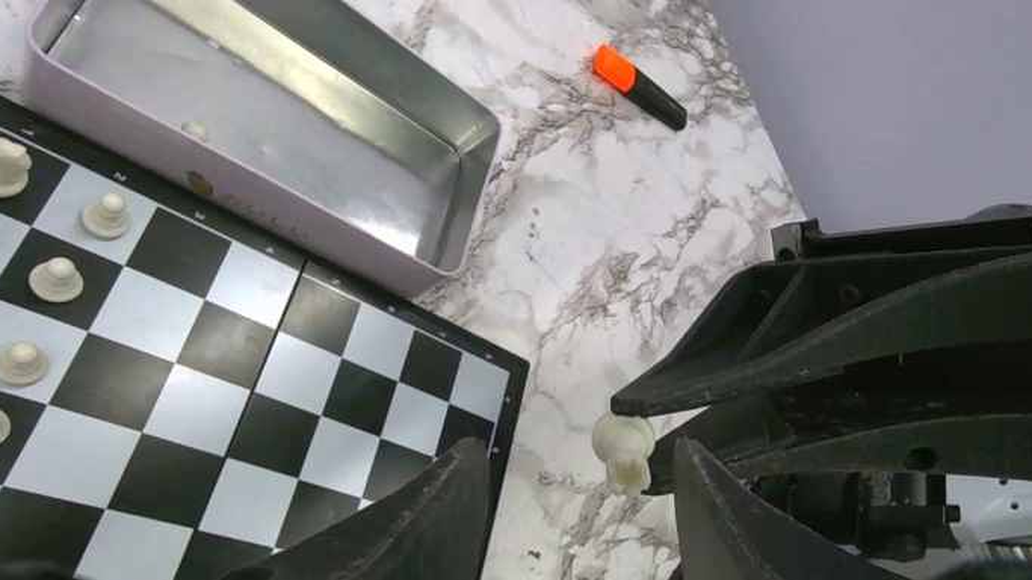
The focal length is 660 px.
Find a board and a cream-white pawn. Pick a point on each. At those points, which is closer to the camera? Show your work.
Board: at (254, 391), depth ~ 29.6 cm
Cream-white pawn: at (55, 278), depth ~ 24.5 cm
Comparison: 24.5 < 29.6
Closer: cream-white pawn
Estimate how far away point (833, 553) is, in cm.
8.4
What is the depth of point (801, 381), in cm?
17.4
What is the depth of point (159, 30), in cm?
31.1
